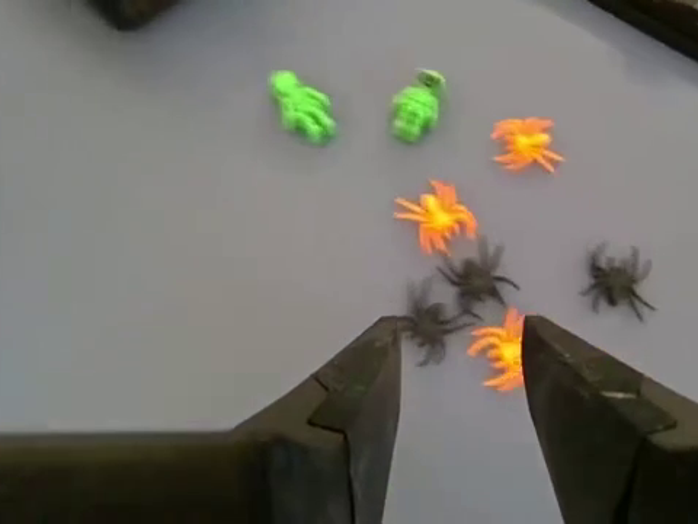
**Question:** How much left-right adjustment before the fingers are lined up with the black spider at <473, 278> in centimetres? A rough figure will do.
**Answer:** 1 centimeter to the right

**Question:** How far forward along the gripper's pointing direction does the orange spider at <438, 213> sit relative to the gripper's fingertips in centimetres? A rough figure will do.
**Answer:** 10 centimeters

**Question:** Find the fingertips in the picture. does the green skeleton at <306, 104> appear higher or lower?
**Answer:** higher

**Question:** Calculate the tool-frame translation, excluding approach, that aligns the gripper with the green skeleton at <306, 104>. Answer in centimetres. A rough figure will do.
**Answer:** 6 centimeters to the left, 5 centimeters up

